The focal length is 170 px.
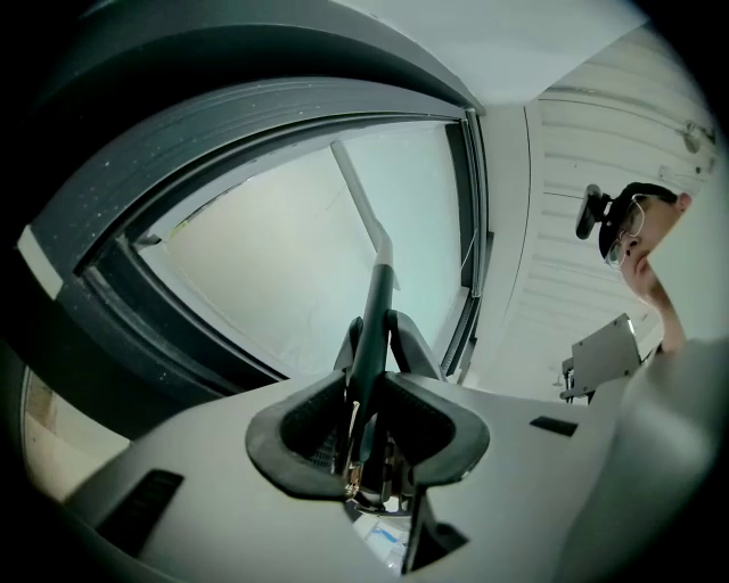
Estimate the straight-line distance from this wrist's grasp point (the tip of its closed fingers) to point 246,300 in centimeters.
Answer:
13.6

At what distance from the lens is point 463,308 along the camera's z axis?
0.789 m

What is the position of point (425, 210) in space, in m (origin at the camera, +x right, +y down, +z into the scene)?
(0.153, -0.205, 0.400)

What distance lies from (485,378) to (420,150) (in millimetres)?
4048

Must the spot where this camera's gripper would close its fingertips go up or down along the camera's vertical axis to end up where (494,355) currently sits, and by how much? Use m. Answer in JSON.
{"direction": "down", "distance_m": 0.985}

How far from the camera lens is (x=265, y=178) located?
13.4cm

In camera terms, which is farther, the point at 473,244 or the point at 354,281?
the point at 473,244

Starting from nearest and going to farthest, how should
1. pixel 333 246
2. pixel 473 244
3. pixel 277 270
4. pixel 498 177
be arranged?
pixel 277 270, pixel 333 246, pixel 473 244, pixel 498 177

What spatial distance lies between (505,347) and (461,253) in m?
2.299

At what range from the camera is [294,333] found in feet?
0.640

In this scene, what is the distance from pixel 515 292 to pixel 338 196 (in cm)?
199.2

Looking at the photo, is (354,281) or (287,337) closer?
(287,337)

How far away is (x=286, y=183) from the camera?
152 mm

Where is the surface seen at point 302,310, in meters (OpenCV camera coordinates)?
(-0.075, 0.024, 0.199)

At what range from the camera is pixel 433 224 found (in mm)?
453

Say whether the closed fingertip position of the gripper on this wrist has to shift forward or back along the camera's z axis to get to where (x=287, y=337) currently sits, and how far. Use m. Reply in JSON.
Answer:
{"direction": "forward", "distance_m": 0.079}

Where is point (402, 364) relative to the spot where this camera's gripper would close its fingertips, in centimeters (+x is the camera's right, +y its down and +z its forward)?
(1.7, -0.4, -0.2)

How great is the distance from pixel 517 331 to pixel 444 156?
7.744 feet

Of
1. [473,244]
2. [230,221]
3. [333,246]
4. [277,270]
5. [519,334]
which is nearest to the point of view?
[230,221]

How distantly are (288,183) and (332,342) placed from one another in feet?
0.694

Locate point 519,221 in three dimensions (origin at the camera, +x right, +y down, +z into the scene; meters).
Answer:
(1.188, -0.531, 1.003)

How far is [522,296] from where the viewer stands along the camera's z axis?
1471 millimetres

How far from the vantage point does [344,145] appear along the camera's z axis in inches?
7.48

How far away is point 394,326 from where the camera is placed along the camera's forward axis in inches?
4.53

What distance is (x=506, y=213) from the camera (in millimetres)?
1024

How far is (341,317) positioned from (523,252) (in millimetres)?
1673

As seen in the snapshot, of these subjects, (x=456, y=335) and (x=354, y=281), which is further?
(x=456, y=335)
